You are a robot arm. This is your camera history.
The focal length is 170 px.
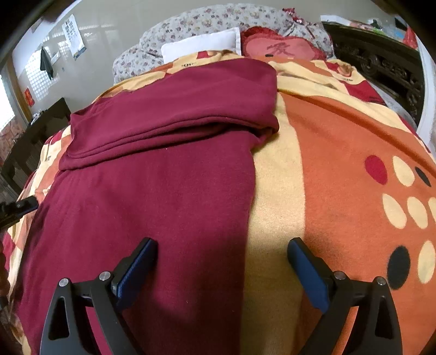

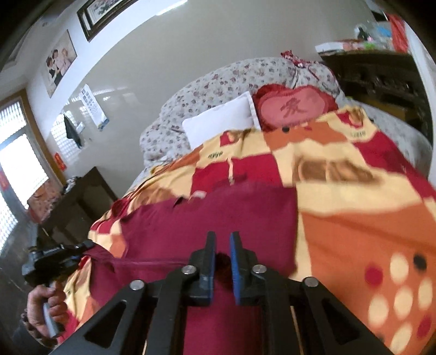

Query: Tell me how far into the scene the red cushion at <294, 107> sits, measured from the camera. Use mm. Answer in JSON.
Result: {"estimate_mm": 648}
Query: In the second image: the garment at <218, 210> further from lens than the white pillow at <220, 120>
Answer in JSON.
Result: {"estimate": false}
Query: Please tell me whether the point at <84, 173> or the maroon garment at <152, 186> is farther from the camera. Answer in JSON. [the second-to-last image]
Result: {"estimate": "point at <84, 173>"}
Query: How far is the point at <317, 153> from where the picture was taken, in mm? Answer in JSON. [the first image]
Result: {"estimate_mm": 133}
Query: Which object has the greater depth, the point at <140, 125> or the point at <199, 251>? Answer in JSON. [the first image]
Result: {"estimate": "point at <140, 125>"}
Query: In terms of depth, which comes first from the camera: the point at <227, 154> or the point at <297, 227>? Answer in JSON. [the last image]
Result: {"estimate": "point at <297, 227>"}
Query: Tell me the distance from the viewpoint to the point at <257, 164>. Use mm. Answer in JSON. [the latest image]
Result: {"estimate_mm": 431}
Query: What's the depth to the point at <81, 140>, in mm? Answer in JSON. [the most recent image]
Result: {"estimate_mm": 1334}
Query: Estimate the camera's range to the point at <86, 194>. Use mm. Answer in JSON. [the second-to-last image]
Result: {"estimate_mm": 149}
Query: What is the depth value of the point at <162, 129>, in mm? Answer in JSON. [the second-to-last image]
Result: {"estimate_mm": 148}
